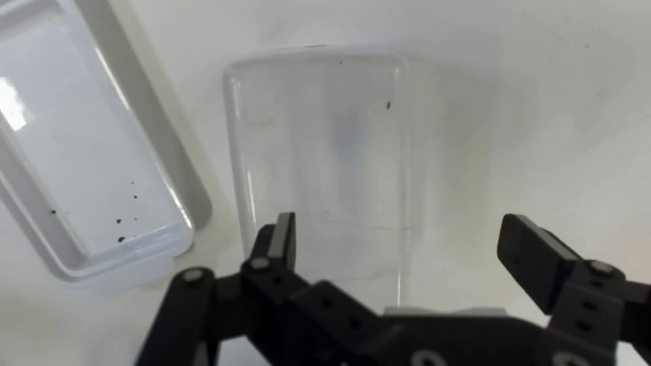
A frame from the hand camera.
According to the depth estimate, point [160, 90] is 21 centimeters from the camera.
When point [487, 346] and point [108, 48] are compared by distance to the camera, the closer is point [487, 346].
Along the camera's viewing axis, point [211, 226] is 24 centimeters out.
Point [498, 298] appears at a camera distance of 26 centimeters.
